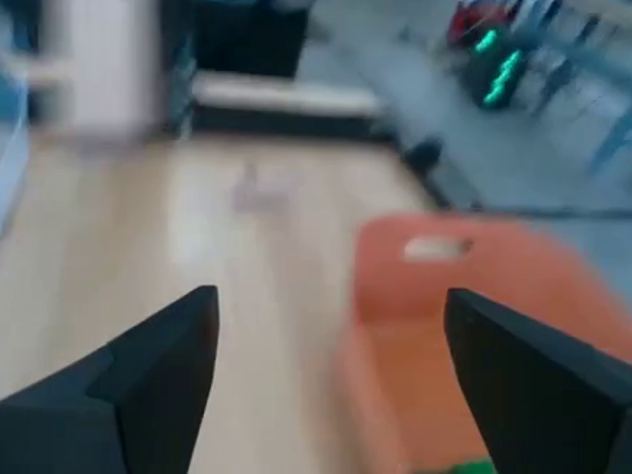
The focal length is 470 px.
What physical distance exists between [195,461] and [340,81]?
3.022 m

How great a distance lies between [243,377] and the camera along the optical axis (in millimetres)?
351

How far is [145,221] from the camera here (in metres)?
0.458

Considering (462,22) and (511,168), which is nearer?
(511,168)

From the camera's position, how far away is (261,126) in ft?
2.103

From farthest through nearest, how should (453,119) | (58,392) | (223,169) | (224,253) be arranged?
(453,119), (223,169), (224,253), (58,392)

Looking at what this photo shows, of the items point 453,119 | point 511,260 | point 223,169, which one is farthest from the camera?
point 453,119

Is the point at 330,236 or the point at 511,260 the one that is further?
the point at 330,236

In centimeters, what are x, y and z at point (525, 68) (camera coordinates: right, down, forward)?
(163.1, -131.8, 371.9)

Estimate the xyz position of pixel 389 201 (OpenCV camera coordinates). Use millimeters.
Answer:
(92, -45, 596)

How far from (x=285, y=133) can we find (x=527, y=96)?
3772mm

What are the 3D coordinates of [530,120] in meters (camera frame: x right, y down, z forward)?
(1.568, -0.858, 3.511)

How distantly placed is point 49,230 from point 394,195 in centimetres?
40.3

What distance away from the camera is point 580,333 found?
0.341 m

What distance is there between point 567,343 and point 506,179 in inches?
108.21

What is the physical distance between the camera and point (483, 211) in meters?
2.287

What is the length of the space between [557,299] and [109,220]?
39.9cm

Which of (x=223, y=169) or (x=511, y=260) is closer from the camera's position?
(x=511, y=260)

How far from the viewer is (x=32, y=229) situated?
0.411m

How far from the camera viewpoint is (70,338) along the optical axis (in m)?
0.339

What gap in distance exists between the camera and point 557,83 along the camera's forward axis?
3662mm

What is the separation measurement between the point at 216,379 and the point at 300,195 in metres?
0.272

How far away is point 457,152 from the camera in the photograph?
275.6 cm
